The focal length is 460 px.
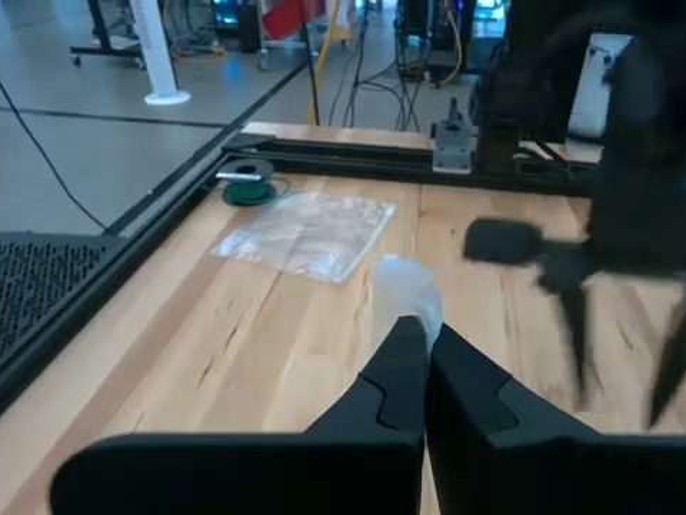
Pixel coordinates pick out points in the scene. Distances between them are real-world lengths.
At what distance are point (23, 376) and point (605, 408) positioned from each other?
0.434m

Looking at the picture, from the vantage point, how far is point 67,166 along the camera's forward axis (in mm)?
2396

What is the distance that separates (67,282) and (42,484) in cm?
47.4

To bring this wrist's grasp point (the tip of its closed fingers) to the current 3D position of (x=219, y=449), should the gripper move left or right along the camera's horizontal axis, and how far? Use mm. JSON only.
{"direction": "left", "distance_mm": 28}

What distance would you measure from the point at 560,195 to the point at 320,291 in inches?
13.97

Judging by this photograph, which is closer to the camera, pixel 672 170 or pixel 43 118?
pixel 672 170

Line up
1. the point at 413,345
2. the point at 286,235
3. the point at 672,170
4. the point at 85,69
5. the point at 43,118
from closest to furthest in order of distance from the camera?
the point at 413,345 < the point at 672,170 < the point at 286,235 < the point at 43,118 < the point at 85,69

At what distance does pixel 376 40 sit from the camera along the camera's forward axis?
11.163 feet

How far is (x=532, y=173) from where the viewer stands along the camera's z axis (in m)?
0.593

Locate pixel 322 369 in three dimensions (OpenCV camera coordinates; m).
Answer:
(-0.015, 0.088, 0.366)

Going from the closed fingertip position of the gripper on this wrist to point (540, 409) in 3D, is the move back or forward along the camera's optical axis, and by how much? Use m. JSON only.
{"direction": "back", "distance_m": 0.046}

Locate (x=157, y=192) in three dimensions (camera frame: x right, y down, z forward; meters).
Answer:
(-0.829, -0.293, 2.160)

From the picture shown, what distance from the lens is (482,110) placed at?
1.845 feet

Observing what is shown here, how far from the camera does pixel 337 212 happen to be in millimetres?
561

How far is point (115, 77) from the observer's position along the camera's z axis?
3.676 metres

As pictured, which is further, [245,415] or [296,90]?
[296,90]

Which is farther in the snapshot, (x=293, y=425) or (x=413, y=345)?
(x=293, y=425)

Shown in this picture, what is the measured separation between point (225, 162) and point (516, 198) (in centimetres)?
38.9

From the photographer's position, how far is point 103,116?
2.992m

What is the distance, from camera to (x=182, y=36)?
12.496ft

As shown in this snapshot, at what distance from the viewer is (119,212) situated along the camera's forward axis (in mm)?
2022

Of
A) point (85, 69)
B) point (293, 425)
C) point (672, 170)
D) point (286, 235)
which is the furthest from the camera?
point (85, 69)

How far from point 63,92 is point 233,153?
11.297 feet

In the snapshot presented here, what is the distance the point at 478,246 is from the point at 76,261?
0.690 meters

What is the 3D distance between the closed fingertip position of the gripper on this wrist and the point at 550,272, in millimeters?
169

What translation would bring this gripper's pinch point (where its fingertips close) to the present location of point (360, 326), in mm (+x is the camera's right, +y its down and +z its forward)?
(-3, 40, 294)

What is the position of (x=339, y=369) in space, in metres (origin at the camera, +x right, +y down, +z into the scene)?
(-0.002, 0.088, 0.365)
